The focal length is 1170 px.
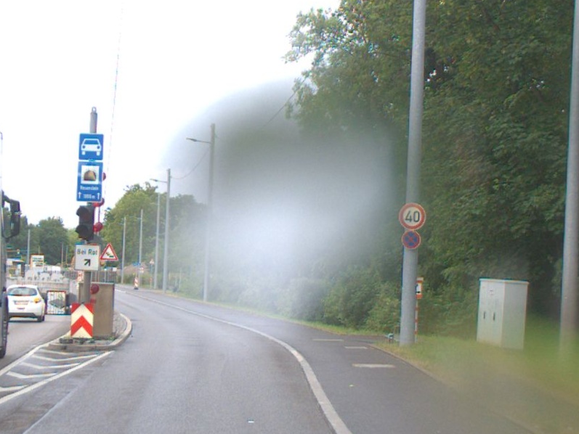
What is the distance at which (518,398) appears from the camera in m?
15.2

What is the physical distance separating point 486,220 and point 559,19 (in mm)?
5266

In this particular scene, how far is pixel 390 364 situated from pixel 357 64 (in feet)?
84.2

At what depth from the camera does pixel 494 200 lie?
101 feet

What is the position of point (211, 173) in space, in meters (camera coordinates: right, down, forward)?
(-5.08, -2.65, 76.13)

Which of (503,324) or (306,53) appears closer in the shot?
(503,324)

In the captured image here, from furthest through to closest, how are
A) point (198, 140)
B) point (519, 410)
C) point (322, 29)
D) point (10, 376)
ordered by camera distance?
point (198, 140)
point (322, 29)
point (10, 376)
point (519, 410)

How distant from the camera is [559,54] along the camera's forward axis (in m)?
34.1

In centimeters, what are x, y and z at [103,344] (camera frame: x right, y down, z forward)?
(-421, 275, 2625)

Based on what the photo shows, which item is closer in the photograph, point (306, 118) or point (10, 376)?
point (10, 376)

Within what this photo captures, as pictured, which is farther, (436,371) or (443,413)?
(436,371)

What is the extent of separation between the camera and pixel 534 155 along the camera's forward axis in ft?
102

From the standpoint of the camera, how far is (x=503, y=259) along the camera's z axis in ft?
112

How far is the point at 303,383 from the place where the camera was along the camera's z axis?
17960 millimetres

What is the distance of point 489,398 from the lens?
50.3 ft

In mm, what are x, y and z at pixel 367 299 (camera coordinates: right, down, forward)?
(2588, 2656, 39905)

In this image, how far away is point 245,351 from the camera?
85.4 ft

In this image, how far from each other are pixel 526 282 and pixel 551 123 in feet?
13.2

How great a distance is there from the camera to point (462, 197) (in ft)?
99.1

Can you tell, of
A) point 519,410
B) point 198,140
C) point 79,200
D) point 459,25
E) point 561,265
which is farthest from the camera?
point 198,140

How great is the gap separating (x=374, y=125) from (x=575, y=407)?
144 ft

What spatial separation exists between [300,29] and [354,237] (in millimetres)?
11129

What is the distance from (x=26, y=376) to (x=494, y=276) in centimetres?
2043
